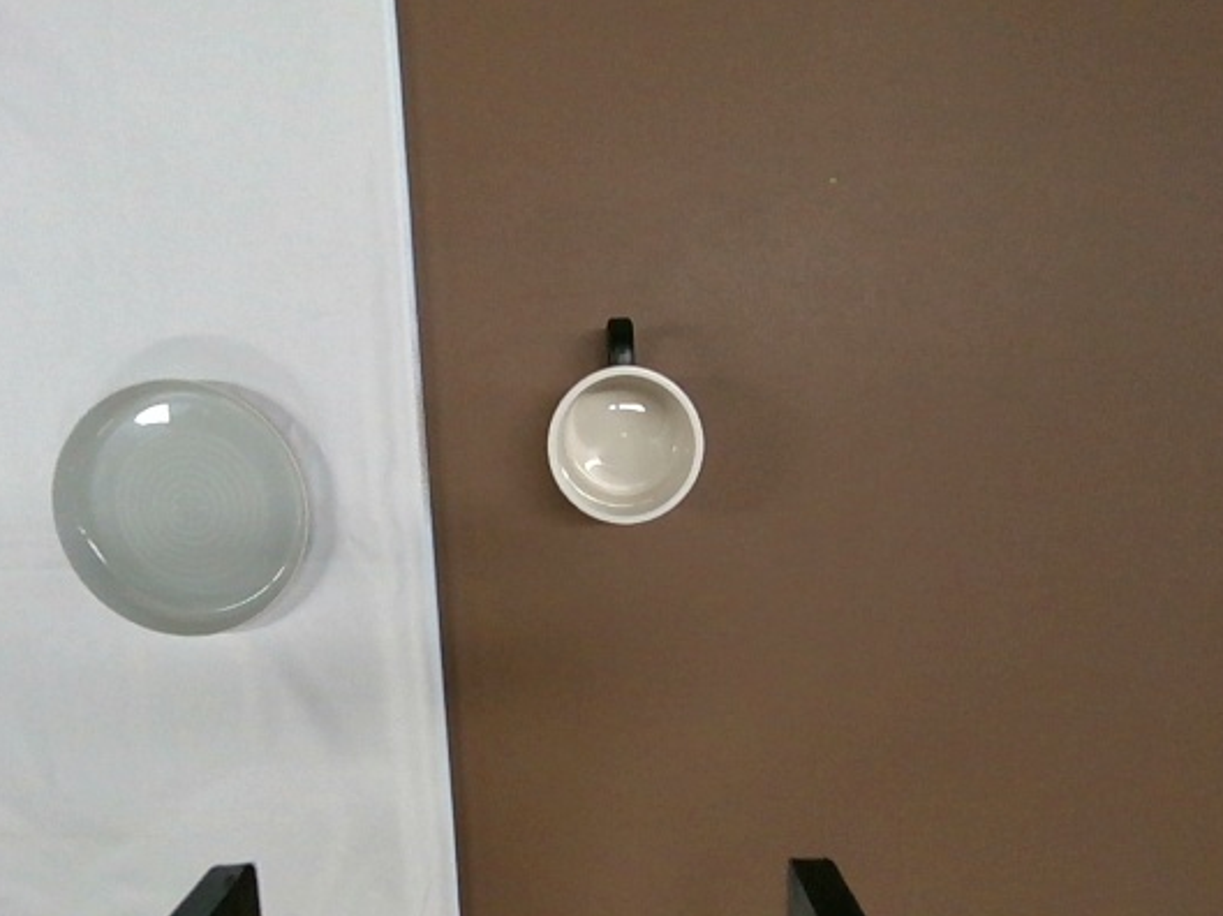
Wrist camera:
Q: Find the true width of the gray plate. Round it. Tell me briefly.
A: The true width of the gray plate is 18 centimeters.
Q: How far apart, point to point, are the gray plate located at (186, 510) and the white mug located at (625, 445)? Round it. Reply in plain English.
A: Straight-line distance, the gray plate to the white mug: 32 centimeters.
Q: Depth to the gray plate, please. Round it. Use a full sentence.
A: Judging by eye, the gray plate is 65 centimeters from the camera.
